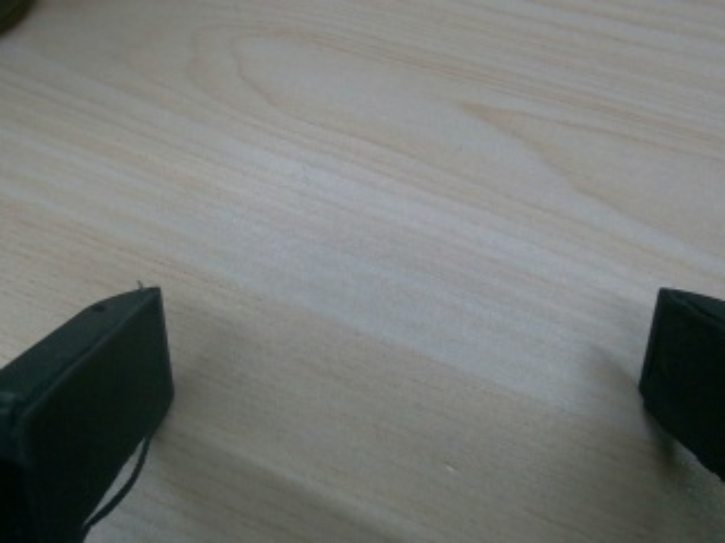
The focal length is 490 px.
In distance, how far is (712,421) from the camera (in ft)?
0.243

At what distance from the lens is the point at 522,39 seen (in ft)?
0.482

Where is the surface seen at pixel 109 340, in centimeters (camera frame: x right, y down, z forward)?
(-3.3, 0.9, 6.5)

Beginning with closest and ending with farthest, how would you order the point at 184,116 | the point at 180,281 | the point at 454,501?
the point at 454,501
the point at 180,281
the point at 184,116

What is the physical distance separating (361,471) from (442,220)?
59mm

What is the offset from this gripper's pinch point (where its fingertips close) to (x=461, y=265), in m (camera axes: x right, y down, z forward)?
(0.014, -0.008, 0.000)

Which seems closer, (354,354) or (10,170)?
(354,354)

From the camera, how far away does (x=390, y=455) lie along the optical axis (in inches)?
3.71

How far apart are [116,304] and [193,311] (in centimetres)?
3.5

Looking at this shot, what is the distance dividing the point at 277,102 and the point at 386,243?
5.3 centimetres

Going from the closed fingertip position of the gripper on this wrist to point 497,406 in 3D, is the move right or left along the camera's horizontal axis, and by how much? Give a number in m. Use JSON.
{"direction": "right", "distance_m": 0.018}

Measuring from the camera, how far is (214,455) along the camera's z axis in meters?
0.094

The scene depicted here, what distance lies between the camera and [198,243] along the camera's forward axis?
0.116 metres

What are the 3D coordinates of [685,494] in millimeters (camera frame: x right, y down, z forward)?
(60, 42, 91)

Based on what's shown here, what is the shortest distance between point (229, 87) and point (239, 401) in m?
0.089

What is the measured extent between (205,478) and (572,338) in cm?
7.9

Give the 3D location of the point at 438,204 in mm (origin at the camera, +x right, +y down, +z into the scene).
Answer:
(19, -16, 120)

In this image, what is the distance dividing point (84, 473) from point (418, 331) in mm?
66

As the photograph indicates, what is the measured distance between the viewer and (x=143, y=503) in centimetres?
9.1

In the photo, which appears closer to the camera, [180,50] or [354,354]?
[354,354]

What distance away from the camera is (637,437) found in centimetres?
9.5

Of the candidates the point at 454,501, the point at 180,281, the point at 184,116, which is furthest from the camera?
the point at 184,116

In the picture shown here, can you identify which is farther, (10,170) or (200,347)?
(10,170)

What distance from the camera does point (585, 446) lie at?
9.5 cm

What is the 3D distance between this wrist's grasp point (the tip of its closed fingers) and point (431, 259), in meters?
0.012

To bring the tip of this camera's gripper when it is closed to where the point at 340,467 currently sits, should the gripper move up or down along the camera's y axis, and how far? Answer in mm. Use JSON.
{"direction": "down", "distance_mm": 31}

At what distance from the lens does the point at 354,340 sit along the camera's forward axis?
10.5 centimetres
